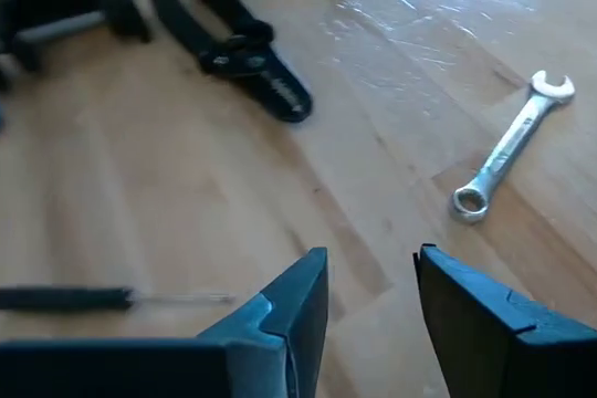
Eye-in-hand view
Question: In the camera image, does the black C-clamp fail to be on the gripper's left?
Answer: No.

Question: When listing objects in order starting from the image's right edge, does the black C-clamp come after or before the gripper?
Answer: After.

